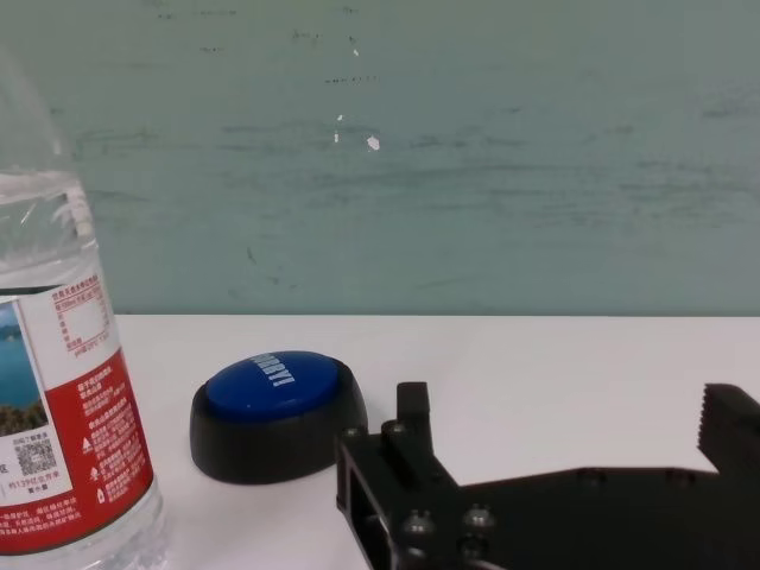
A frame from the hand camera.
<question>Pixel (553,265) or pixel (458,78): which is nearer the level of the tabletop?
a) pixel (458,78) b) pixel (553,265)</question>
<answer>b</answer>
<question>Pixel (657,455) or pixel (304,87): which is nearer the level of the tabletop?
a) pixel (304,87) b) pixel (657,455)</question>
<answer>b</answer>
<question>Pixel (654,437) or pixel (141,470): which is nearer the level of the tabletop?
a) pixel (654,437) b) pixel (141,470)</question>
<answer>a</answer>
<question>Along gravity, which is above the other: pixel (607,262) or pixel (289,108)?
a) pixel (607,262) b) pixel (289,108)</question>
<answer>b</answer>
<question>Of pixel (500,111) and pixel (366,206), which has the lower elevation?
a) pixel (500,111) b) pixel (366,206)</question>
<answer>b</answer>
